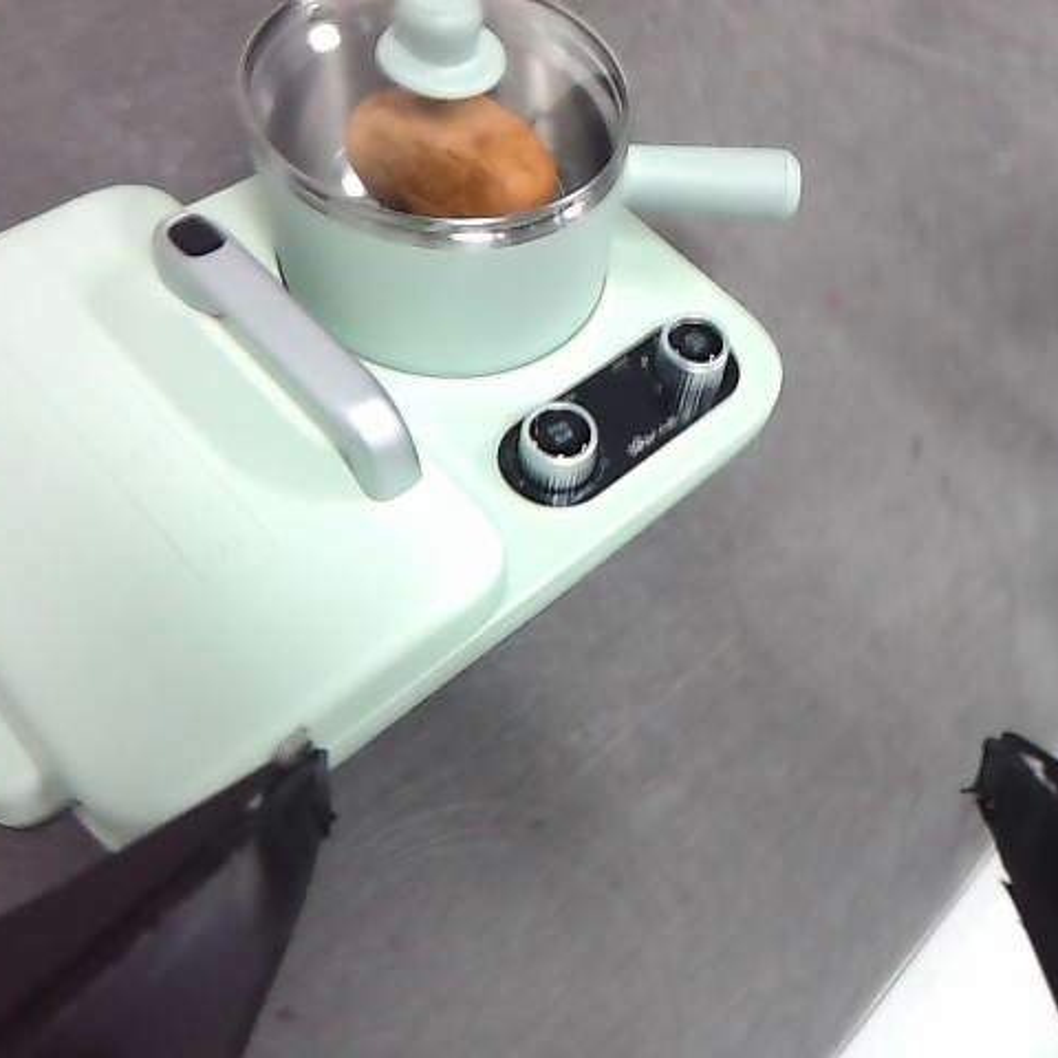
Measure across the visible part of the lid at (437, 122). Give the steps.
True size ~ 15.1 cm
Opposite edges: (245, 122), (627, 122)
Size in pixels = 627 - 245 = 382 px
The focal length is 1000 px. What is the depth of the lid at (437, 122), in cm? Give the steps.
Depth = focal length * true size / size in pixels = 1000 * 15.1 / 382 = 39.5 cm
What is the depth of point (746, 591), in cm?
48.4
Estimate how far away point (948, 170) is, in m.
0.670
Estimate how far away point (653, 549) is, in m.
0.488
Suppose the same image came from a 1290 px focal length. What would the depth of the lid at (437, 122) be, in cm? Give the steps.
Depth = focal length * true size / size in pixels = 1290 * 15.1 / 382 = 51.0 cm
